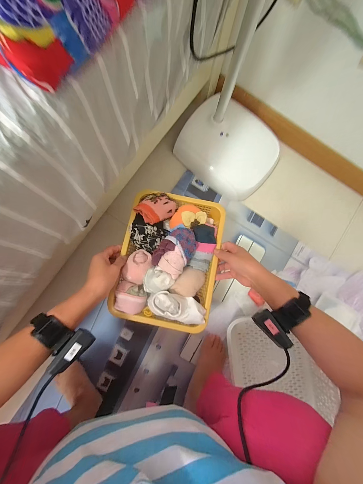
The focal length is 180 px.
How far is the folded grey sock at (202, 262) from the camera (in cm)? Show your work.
Edge pixels: (207, 252), (201, 271)
True span ≈ 4.8 cm
Span in the image = √((207 − 201)² + (271 − 252)²) = 20 px
Distance from the camera = focal length × true span ÷ span in the image = 180 × 4.8 ÷ 20 = 43.2 cm
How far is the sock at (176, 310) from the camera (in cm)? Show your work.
Edge pixels: (147, 300), (205, 315)
True span ≈ 12.5 cm
Span in the image = √((205 − 147)² + (315 − 300)²) = 60 px
Distance from the camera = focal length × true span ÷ span in the image = 180 × 12.5 ÷ 60 = 37.5 cm
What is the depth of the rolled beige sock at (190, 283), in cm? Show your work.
Edge pixels: (198, 270), (180, 295)
True span ≈ 7.1 cm
Span in the image = √((198 − 180)² + (295 − 270)²) = 31 px
Distance from the camera = focal length × true span ÷ span in the image = 180 × 7.1 ÷ 31 = 41.2 cm
